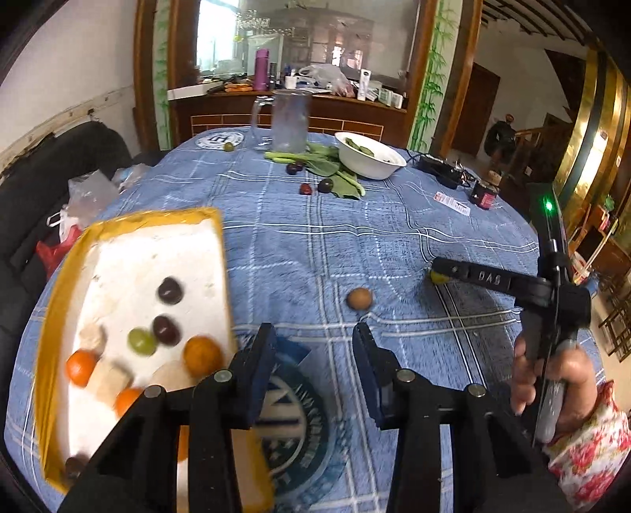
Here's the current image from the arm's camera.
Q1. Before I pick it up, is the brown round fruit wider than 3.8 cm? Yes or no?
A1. No.

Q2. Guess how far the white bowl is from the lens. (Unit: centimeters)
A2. 38.9 cm.

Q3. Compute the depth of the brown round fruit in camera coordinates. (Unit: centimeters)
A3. 21.9 cm.

